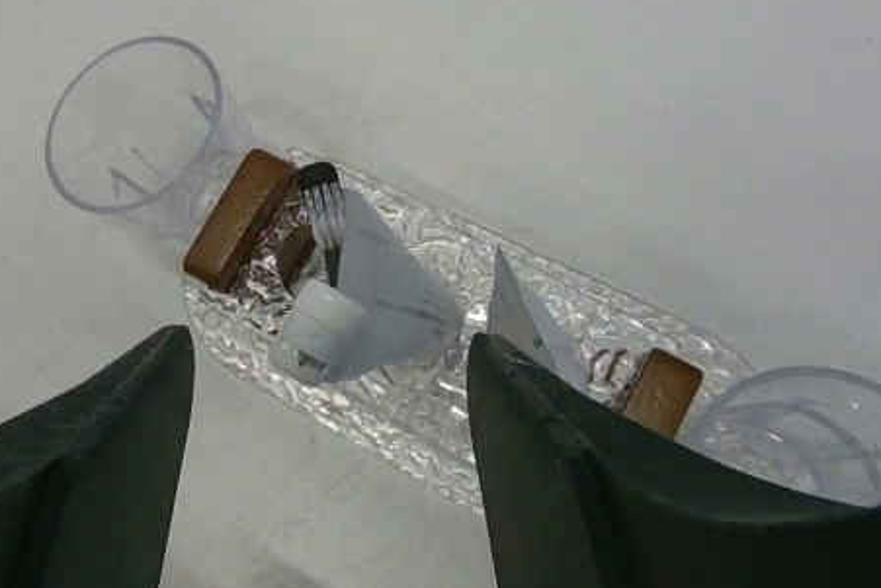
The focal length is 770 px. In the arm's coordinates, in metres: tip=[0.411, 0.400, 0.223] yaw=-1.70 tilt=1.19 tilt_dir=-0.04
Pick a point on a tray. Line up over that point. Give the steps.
Tray: at (434, 399)
Where the gripper would land: (344, 364)
Gap right in the picture ≈ 0.001 m
Gap up in the picture ≈ 0.016 m (as if seen from straight overhead; perspective puts the point's pixel below the landing spot)
Picture right, in the arm's axes = (cos(yaw), sin(yaw)) = (cos(-1.70), sin(-1.70)) = (-0.129, -0.992)
Picture up, in the arm's axes = (-sin(yaw), cos(yaw)) = (0.992, -0.129)
Move = gap right · picture right + gap up · picture up = 0.001 · (-0.129, -0.992) + 0.016 · (0.992, -0.129) = (0.016, -0.003) m
New position = tip + move = (0.411, 0.400) + (0.016, -0.003) = (0.427, 0.397) m
Distance to move = √(0.016² + (-0.003)²) = 0.016 m
Lined up already (within 0.02 m)? 0.016 < 0.02, so yes
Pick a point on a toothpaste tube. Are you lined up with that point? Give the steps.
Toothpaste tube: at (385, 299)
Where the gripper would land: (344, 364)
Gap right in the picture ≈ 0.003 m
Gap up in the picture ≈ 0.026 m
Picture right, in the arm's axes = (cos(yaw), sin(yaw)) = (cos(-1.70), sin(-1.70)) = (-0.129, -0.992)
Picture up, in the arm's axes = (-sin(yaw), cos(yaw)) = (0.992, -0.129)
Move = gap right · picture right + gap up · picture up = 0.003 · (-0.129, -0.992) + 0.026 · (0.992, -0.129) = (0.025, -0.006) m
New position = tip + move = (0.411, 0.400) + (0.025, -0.006) = (0.436, 0.394) m
Distance to move = √(0.025² + (-0.006)²) = 0.026 m
Lined up (within 0.02 m)? 0.026 ≥ 0.02, so no
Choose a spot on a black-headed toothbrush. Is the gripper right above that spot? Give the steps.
Black-headed toothbrush: at (321, 196)
Where the gripper would land: (344, 364)
Gap right in the picture ≈ -0.006 m
Gap up in the picture ≈ 0.041 m
Picture right, in the arm's axes = (cos(yaw), sin(yaw)) = (cos(-1.70), sin(-1.70)) = (-0.129, -0.992)
Picture up, in the arm's axes = (-sin(yaw), cos(yaw)) = (0.992, -0.129)
Move = gap right · picture right + gap up · picture up = -0.006 · (-0.129, -0.992) + 0.041 · (0.992, -0.129) = (0.041, 0.001) m
New position = tip + move = (0.411, 0.400) + (0.041, 0.001) = (0.452, 0.401) m
Distance to move = √(0.041² + 0.001²) = 0.041 m
Lined up (within 0.02 m)? 0.041 ≥ 0.02, so no
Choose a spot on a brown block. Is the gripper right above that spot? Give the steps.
Brown block: at (233, 223)
Where the gripper would land: (344, 364)
Gap right in the picture ≈ -0.069 m
Gap up in the picture ≈ 0.078 m
Picture right, in the arm's axes = (cos(yaw), sin(yaw)) = (cos(-1.70), sin(-1.70)) = (-0.129, -0.992)
Picture up, in the arm's axes = (-sin(yaw), cos(yaw)) = (0.992, -0.129)
Move = gap right · picture right + gap up · picture up = -0.069 · (-0.129, -0.992) + 0.078 · (0.992, -0.129) = (0.086, 0.058) m
New position = tip + move = (0.411, 0.400) + (0.086, 0.058) = (0.497, 0.458) m
Distance to move = √(0.086² + 0.058²) = 0.104 m
Lined up (within 0.02 m)? 0.104 ≥ 0.02, so no
